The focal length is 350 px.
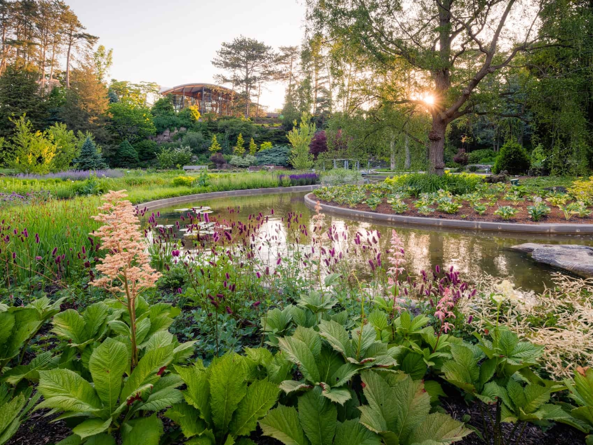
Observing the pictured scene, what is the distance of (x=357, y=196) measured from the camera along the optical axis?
40.2 feet

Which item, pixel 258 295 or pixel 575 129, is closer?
pixel 258 295

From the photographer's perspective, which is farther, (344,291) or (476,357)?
(344,291)

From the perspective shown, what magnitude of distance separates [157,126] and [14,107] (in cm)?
1257

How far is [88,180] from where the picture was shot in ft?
43.9

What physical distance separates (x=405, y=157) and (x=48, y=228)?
22406 millimetres

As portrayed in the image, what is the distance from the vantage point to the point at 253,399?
43.8 inches

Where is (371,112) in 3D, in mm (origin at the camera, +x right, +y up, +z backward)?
(2781, 4060, -12922)

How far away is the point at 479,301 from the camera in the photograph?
2.50m

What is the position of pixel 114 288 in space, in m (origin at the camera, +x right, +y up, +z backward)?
(-0.70, -0.26, -1.42)

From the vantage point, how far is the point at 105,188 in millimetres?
12294

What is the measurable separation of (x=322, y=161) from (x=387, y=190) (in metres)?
4.52

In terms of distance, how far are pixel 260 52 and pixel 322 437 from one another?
51100mm

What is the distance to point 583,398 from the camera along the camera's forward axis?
1187 millimetres

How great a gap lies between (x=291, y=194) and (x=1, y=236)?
14.3m

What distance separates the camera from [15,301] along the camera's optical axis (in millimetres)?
3079

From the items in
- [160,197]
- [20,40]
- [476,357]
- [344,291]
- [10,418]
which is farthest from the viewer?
[20,40]

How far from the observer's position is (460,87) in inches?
459

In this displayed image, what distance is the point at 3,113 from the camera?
28586 millimetres

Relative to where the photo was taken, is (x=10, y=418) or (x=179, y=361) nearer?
(x=10, y=418)

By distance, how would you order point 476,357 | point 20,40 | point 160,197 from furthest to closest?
point 20,40, point 160,197, point 476,357

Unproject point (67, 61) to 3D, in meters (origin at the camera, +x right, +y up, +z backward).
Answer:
(-24.01, 16.96, -38.67)

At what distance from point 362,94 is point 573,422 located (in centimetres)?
1279
